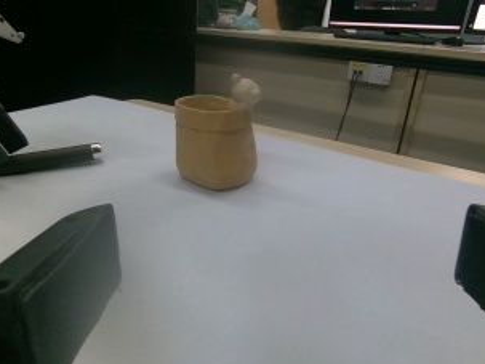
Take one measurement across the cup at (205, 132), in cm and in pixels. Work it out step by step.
Real span ≈ 7.4 cm
Endpoints: (176, 132), (253, 132)
Span in pixels = 253 - 176 = 77 px
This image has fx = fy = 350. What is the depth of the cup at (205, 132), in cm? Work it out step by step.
Depth = focal length × real span / span in pixels = 350 × 7.4 / 77 = 33.6 cm
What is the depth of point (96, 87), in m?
1.11
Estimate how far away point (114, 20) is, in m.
1.11
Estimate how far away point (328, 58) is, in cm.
142.6
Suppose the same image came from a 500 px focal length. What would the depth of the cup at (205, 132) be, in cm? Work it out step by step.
Depth = focal length × real span / span in pixels = 500 × 7.4 / 77 = 48.1 cm
